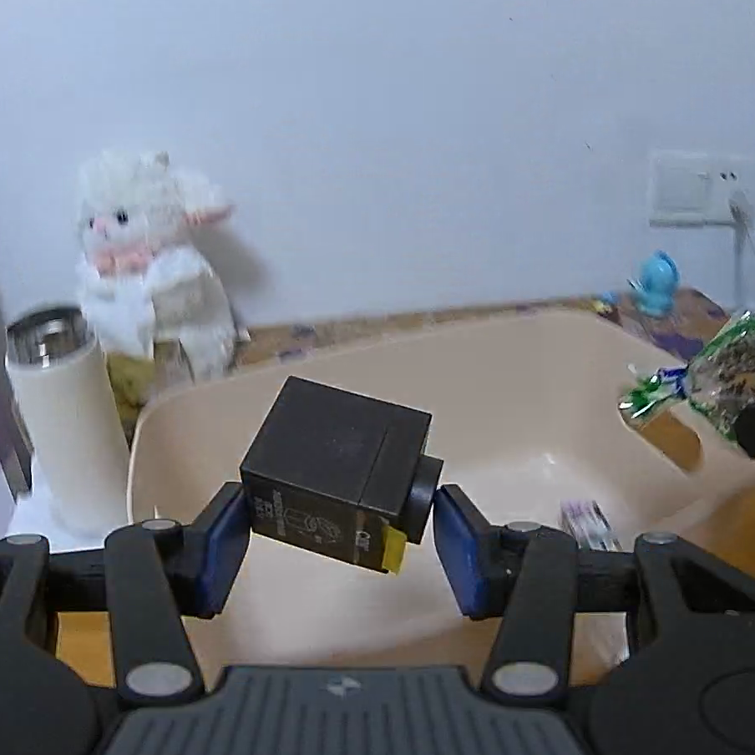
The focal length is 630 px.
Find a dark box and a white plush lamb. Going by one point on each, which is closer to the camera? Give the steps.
Dark box: pixel (340, 476), depth: about 13.9 cm
White plush lamb: pixel (149, 288), depth: about 52.6 cm
Comparison: 13.9 < 52.6
Closer to the camera: dark box
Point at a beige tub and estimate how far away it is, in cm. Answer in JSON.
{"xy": [530, 431], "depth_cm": 40.4}
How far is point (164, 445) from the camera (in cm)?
32.6
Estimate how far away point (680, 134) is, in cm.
64.8
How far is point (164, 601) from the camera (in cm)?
7.8
